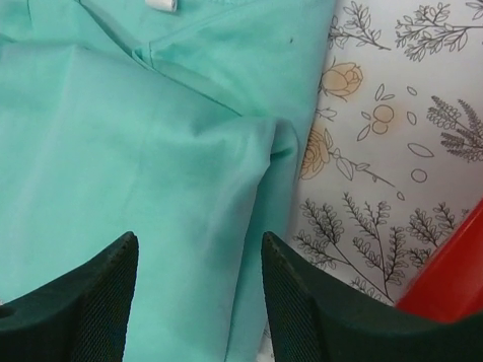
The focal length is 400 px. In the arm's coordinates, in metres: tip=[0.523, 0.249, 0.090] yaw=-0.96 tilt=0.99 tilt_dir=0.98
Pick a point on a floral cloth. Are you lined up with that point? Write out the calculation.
Floral cloth: at (421, 121)
Going straight down, the gripper lands at: (234, 233)
Gap right in the image ≈ 0.074 m
Gap up in the image ≈ 0.050 m
Image right, in the arm's axes = (cos(yaw), sin(yaw)) = (cos(-0.96), sin(-0.96)) = (0.574, -0.819)
Image up, in the arm's axes = (-sin(yaw), cos(yaw)) = (0.819, 0.574)
Move = gap right * image right + gap up * image up = 0.074 * (0.574, -0.819) + 0.050 * (0.819, 0.574) = (0.083, -0.032) m
New position = tip + move = (0.523, 0.249) + (0.083, -0.032) = (0.606, 0.217) m
Length of the move = sqrt(0.083^2 + (-0.032)^2) = 0.089 m
Lined up (within 0.02 m)? 0.089 >= 0.02, so no
